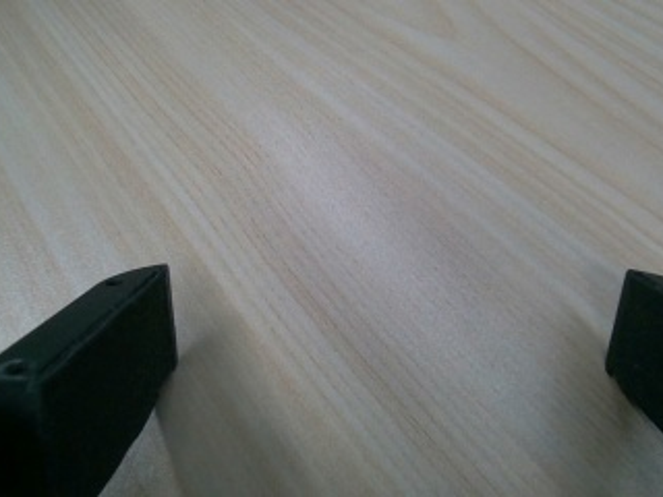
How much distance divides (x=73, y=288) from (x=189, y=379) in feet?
0.122

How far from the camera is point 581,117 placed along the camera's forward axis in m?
0.126

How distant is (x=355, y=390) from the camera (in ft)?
0.308

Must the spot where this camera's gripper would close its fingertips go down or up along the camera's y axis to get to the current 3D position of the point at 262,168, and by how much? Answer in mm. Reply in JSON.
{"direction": "up", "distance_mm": 28}

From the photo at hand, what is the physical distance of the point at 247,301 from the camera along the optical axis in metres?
0.104

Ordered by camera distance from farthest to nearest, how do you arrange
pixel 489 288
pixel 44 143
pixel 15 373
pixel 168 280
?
pixel 44 143
pixel 489 288
pixel 168 280
pixel 15 373

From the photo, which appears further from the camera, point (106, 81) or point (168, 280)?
point (106, 81)

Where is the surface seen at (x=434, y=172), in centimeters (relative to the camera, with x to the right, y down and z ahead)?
(2.7, -2.0, 11.8)

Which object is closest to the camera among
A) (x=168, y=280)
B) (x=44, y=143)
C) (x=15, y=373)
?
(x=15, y=373)

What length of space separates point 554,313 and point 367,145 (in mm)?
63

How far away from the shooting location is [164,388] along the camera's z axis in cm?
9.6

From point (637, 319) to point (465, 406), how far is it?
3.6 centimetres

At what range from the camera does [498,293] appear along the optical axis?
103mm

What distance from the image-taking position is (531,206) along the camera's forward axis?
0.370 feet

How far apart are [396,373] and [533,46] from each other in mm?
112

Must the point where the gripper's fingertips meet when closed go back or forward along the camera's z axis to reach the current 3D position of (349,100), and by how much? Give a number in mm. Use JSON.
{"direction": "forward", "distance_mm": 19}

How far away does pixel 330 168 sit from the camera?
0.394ft

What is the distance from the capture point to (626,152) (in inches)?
4.71

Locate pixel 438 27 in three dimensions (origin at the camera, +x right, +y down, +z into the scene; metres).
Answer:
(0.035, -0.072, 0.145)

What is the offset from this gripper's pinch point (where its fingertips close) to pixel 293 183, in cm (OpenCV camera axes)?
(-2.2, -2.4, 0.6)

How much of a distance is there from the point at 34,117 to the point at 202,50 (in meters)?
0.053

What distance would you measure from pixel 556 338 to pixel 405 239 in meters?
0.040

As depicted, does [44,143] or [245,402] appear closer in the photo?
[245,402]

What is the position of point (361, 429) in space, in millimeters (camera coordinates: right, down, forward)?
(6, 37, 90)

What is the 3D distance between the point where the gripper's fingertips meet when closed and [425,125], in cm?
4.6

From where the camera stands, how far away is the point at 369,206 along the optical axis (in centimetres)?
11.4

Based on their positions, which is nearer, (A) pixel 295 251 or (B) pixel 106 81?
(A) pixel 295 251
